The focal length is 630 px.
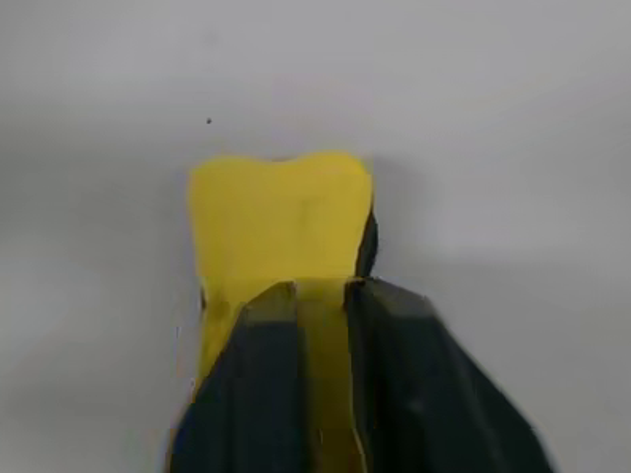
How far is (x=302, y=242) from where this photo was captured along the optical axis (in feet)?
0.363

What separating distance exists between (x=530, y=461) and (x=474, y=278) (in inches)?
2.44

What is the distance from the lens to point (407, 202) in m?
0.133

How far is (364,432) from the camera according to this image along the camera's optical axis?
8.9cm

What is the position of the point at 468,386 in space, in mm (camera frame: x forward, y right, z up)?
(71, 17, -17)

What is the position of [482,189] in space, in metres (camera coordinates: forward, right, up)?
(0.133, 0.034, 0.010)

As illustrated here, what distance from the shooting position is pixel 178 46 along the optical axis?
0.502 ft

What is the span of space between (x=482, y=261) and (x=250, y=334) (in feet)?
0.212

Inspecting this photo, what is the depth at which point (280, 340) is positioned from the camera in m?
0.076

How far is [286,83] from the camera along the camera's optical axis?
0.147m

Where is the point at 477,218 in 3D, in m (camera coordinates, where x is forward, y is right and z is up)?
(0.130, 0.033, 0.004)

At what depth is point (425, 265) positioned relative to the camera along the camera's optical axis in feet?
0.419

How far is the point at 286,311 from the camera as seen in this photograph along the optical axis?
86 millimetres

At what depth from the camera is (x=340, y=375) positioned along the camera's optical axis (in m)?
0.098
